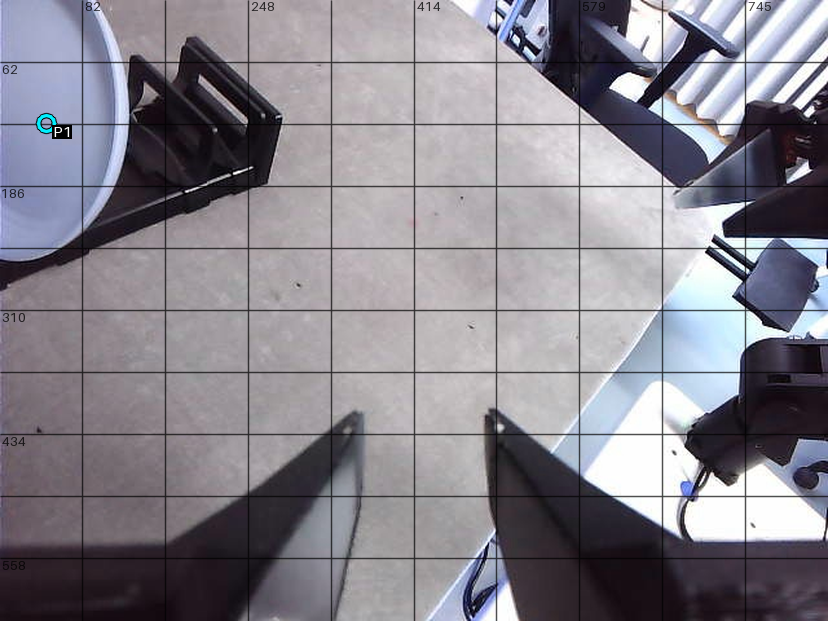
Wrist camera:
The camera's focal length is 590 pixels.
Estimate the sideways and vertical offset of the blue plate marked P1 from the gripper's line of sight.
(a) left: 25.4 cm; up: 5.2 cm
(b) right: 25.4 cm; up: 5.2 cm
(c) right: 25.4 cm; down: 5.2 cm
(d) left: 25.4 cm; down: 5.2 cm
a
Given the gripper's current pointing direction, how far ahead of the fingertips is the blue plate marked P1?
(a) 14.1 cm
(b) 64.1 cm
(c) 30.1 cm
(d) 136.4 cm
c
